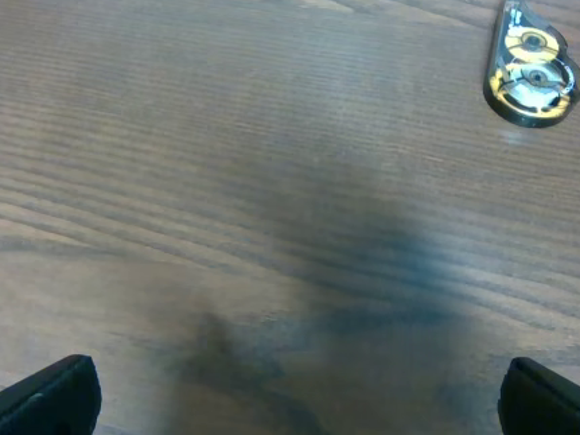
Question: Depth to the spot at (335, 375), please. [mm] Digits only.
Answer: 169

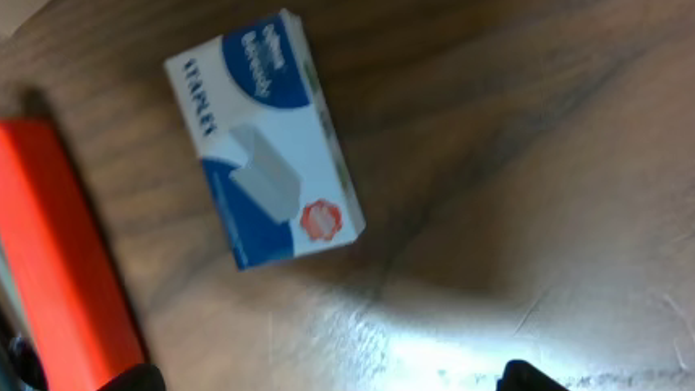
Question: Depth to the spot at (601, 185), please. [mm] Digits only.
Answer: 119

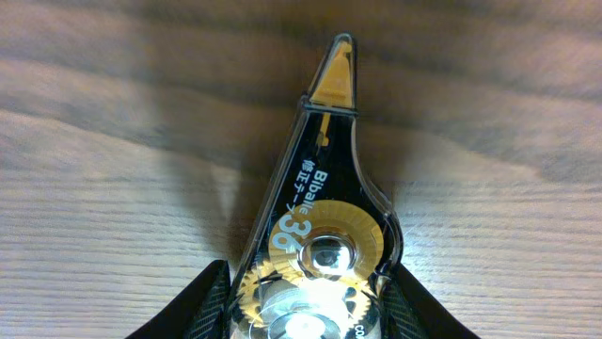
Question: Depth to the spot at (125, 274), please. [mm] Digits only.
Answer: 105

